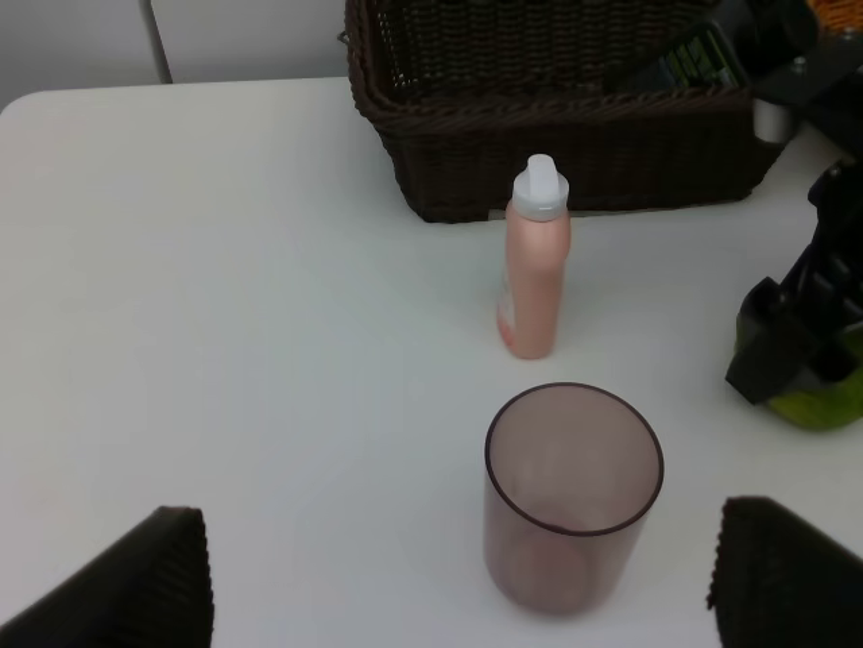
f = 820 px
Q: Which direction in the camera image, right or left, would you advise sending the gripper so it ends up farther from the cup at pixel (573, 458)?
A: left
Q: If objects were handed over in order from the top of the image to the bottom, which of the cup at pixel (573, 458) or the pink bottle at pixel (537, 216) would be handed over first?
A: the pink bottle
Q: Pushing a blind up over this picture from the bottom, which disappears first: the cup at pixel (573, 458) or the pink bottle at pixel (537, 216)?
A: the cup
